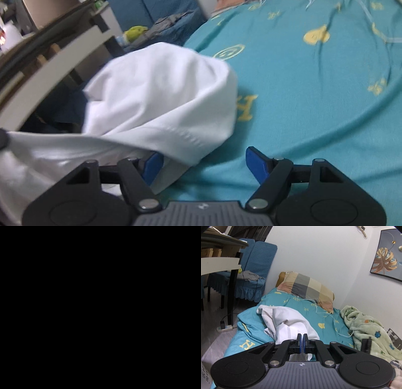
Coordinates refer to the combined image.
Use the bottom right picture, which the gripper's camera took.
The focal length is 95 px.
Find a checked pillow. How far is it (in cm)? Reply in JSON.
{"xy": [307, 288], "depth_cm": 108.5}
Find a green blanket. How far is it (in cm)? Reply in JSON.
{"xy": [370, 332], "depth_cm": 50.3}
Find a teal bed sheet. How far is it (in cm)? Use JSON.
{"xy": [321, 318], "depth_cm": 75.9}
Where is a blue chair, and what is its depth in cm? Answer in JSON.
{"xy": [255, 263], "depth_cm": 104.4}
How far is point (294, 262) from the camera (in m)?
1.182
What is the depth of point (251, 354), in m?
0.065
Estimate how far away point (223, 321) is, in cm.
64.5
